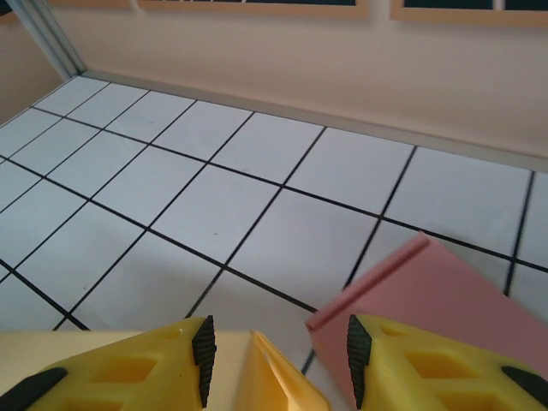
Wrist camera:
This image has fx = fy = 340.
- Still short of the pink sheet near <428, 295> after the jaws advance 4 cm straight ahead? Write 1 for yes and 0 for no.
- 1
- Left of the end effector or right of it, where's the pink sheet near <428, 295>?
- Right.
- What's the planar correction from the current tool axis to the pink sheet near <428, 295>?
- 8.9 cm right / 6.2 cm down.
